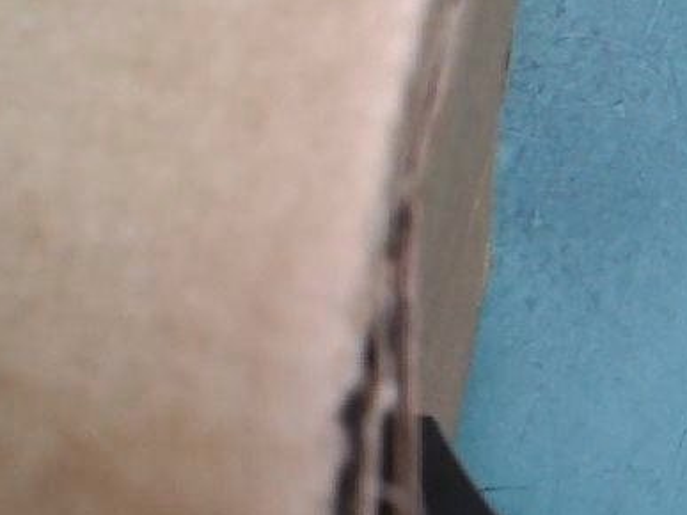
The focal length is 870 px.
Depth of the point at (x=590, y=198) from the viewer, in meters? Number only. 0.245
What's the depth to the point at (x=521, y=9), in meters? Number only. 0.266
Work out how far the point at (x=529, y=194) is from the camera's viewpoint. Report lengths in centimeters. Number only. 24.8
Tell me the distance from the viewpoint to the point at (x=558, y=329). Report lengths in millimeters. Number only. 235
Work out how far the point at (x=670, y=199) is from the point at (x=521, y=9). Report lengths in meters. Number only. 0.073
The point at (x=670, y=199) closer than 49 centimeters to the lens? Yes.
